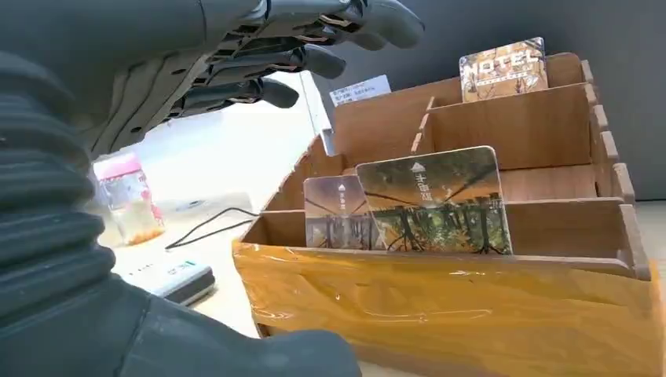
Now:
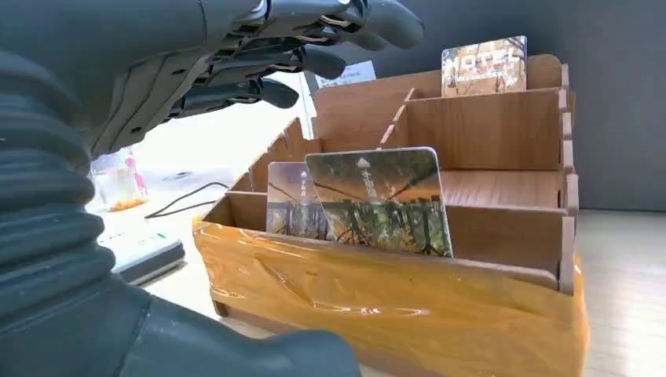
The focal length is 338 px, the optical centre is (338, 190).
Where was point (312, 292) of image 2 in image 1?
[363, 304]
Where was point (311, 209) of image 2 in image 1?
[352, 221]
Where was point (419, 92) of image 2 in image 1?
[438, 100]
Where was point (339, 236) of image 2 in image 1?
[390, 244]
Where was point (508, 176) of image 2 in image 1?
[540, 173]
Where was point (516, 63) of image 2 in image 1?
[535, 63]
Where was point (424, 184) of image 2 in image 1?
[481, 182]
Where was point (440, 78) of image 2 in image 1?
[460, 85]
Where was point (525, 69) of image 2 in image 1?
[544, 68]
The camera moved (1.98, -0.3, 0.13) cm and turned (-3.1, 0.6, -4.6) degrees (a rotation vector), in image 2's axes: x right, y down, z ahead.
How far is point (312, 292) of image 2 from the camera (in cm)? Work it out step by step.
Match in image 1: (363, 304)
Lens distortion: small
Without the rotation = (363, 304) rotated by (3.1, -0.6, 4.6) degrees = (351, 285)
Disparity in x = 351 - 312 = 39 px
Pixels from centre = 351 - 338 = 13 px
Depth = (focal length * move right - pixels from centre * move ahead) / disparity = (338 * 1.98 - 13 * 0.13) / 39 = (669.24 - 1.69) / 39 = 667.55 / 39 = 17.1 cm
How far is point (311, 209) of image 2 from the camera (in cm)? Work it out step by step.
Match in image 1: (352, 221)
Lens distortion: small
Without the rotation = (352, 221) rotated by (3.1, -0.6, 4.6) degrees = (347, 204)
Disparity in x = 347 - 311 = 36 px
Pixels from centre = 347 - 338 = 9 px
Depth = (focal length * move right - pixels from centre * move ahead) / disparity = (338 * 1.98 - 9 * 0.13) / 36 = (669.24 - 1.17) / 36 = 668.07 / 36 = 18.6 cm
